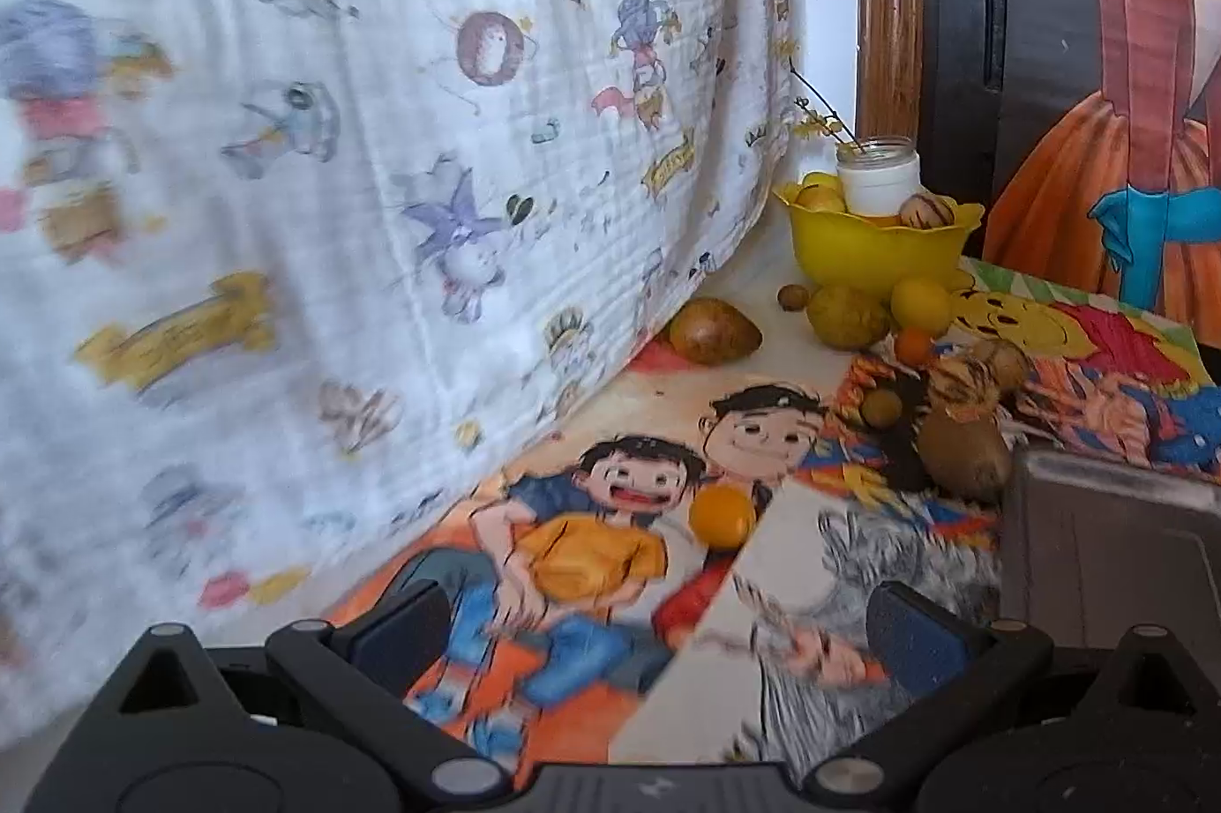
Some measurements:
If I flick the green-yellow fruit at [848, 316] sideways toward whichever left-or-right border of the image is closest, does it go left or right?
Answer: right
After a left-right flip of the picture, where would the dark painted panel at [1165, 81] sit relative to the white jar at [879, 174]: left or right?
Answer: left
If the image were flipped left-to-right, on which side of the small orange at [722, 515] would the brown round fruit at [964, 456] be, left or right?
Answer: left
Suppose two grippers wait at opposite side edges of the image. Which one, right or left, has the longer reach to the lemon at [920, 303]?
Answer: left
